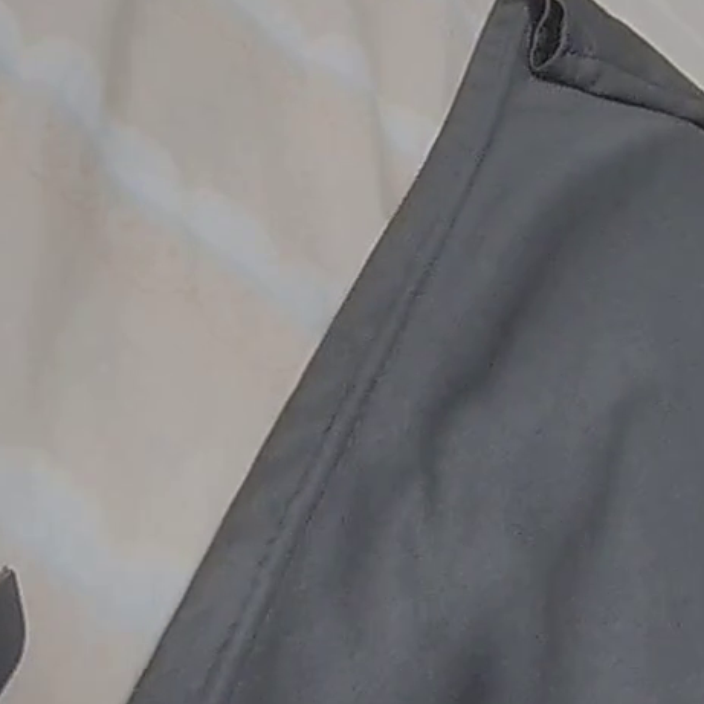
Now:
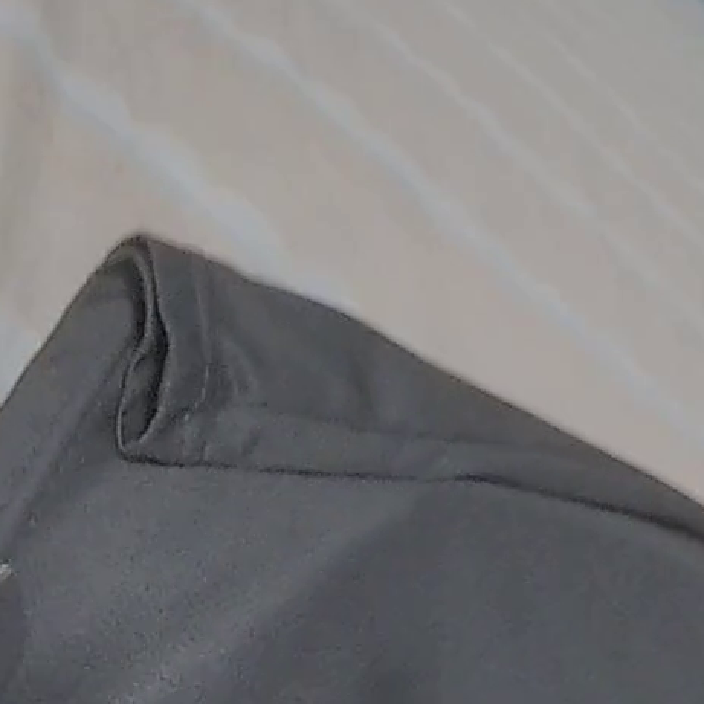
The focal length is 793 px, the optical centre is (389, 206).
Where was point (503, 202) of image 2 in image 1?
[689, 8]
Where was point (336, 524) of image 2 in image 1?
[644, 127]
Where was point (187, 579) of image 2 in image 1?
[588, 126]
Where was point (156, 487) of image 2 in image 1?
[565, 85]
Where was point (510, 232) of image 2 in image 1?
[697, 26]
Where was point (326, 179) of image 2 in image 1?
out of view
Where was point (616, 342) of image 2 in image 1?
out of view
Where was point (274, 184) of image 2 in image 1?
out of view
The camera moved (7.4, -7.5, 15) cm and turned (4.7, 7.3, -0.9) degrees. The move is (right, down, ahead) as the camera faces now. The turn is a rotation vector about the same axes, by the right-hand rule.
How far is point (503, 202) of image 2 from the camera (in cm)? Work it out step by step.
In image 1: (689, 8)
Lens distortion: too large to triangulate
Depth by eye ≈ 31.8 cm
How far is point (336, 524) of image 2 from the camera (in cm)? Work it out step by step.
In image 1: (644, 127)
Lens distortion: too large to triangulate
Depth by eye ≈ 16.8 cm
